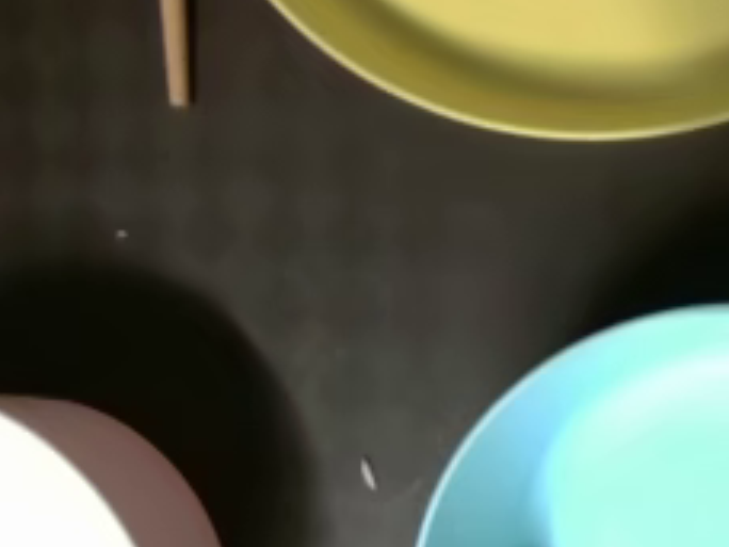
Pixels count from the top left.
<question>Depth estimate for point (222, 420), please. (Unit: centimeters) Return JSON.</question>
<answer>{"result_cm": 25.4}</answer>
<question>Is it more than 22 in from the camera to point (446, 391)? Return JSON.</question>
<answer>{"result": false}</answer>
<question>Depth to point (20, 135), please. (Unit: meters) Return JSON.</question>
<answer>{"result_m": 0.268}</answer>
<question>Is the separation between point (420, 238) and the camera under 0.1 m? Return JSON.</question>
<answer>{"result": false}</answer>
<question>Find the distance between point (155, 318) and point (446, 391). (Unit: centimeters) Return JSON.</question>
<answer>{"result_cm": 7.5}</answer>
